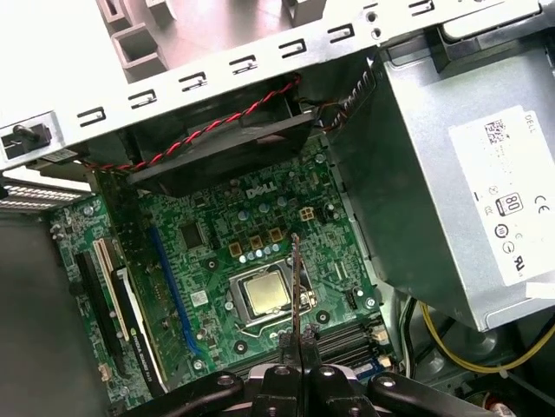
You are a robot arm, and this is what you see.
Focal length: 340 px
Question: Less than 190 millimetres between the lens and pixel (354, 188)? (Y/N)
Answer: N.

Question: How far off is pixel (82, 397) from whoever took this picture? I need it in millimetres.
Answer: ~261 millimetres.

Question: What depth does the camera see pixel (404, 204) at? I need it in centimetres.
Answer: ~19.3 centimetres.

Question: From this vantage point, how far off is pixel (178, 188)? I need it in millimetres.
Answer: ~218 millimetres.

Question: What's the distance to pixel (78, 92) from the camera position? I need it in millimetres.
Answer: ~308 millimetres.

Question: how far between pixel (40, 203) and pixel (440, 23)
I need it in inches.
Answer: ~11.2 inches.

